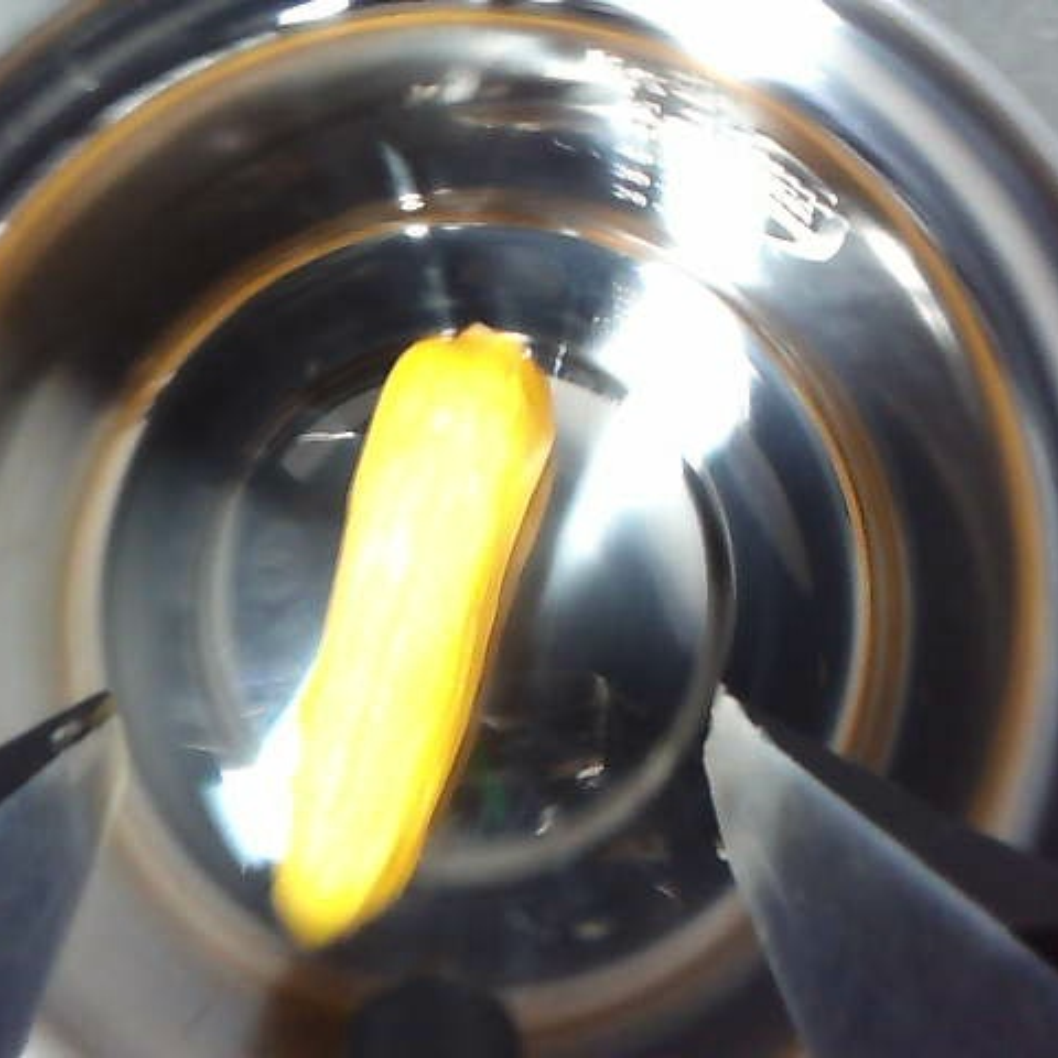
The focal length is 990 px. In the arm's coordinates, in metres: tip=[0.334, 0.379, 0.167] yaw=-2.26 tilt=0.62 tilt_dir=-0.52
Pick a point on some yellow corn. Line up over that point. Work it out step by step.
Yellow corn: pixel (411, 629)
Where the gripper would land: (450, 733)
Error right in the picture: about -0.008 m
Error up in the picture: about 0.021 m
Picture right, in the arm's axes = (cos(yaw), sin(yaw)) = (cos(-2.26), sin(-2.26)) = (-0.636, -0.772)
Picture up, in the arm's axes = (-sin(yaw), cos(yaw)) = (0.772, -0.636)
Move = error right * picture right + error up * picture up = -0.008 * (-0.636, -0.772) + 0.021 * (0.772, -0.636) = (0.021, -0.007) m
New position = tip + move = (0.334, 0.379) + (0.021, -0.007) = (0.355, 0.372) m
Length of the move = sqrt(0.021^2 + (-0.007)^2) = 0.022 m
Lined up before the move (within 0.02 m)? 0.022 >= 0.02, so no
